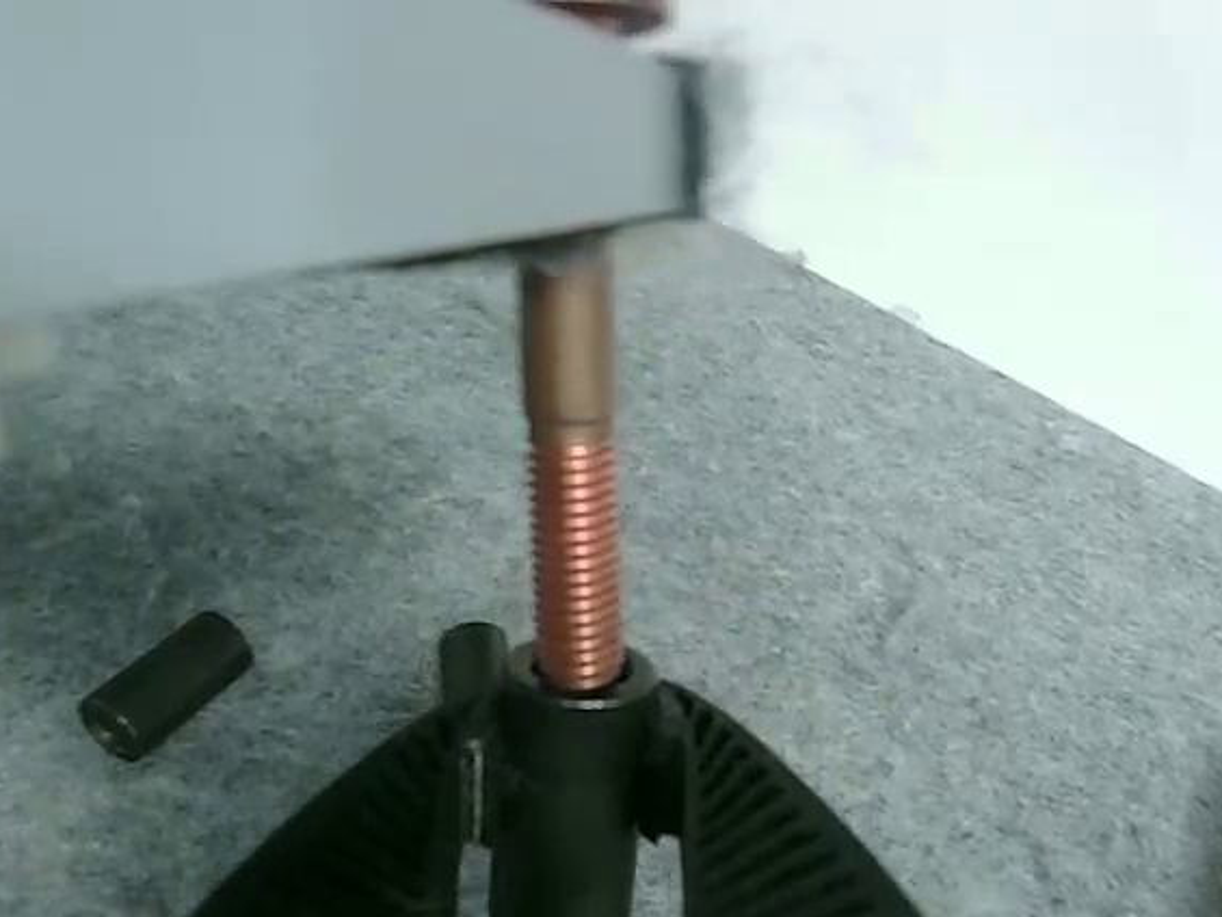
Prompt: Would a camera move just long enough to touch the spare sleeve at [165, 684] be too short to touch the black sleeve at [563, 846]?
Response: no

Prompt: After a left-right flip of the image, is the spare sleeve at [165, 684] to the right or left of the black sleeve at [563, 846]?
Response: right

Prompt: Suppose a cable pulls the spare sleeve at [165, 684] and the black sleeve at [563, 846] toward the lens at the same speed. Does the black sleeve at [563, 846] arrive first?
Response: yes

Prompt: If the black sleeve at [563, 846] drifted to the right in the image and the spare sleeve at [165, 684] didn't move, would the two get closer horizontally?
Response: no

